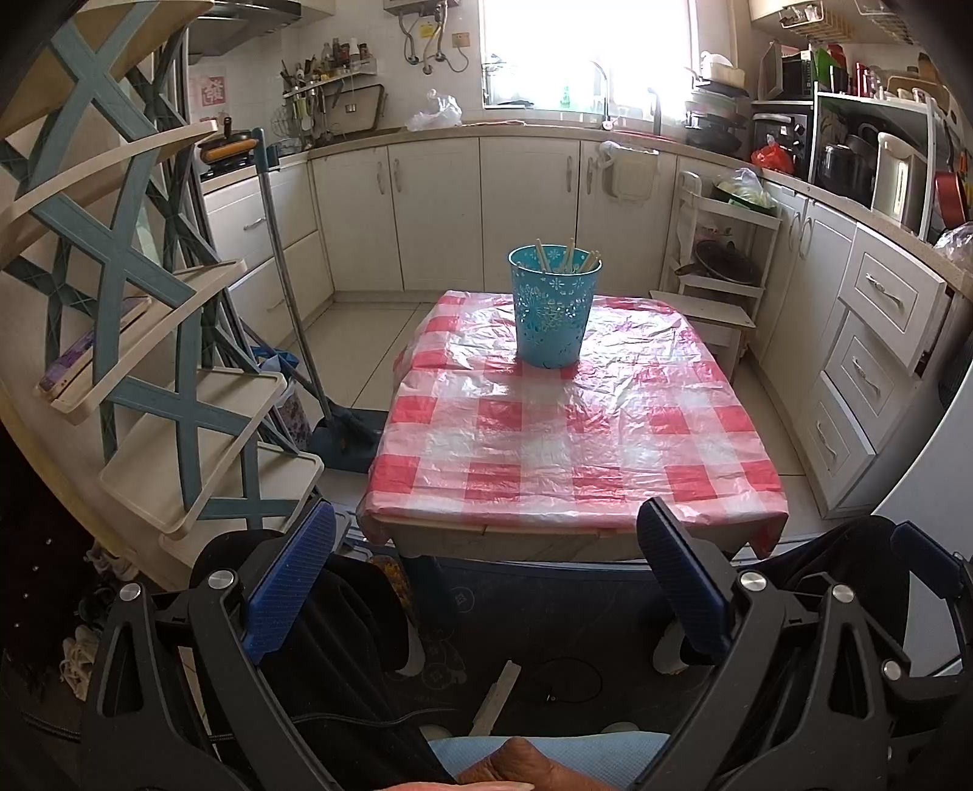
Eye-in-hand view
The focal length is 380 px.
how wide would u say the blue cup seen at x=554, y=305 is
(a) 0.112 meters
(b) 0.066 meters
a
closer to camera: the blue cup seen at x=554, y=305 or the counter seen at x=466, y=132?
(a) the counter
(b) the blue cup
b
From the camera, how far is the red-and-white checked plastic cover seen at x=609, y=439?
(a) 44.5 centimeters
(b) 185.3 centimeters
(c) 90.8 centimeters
a
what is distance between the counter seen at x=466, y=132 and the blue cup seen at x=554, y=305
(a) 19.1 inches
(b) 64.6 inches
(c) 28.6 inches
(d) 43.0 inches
d
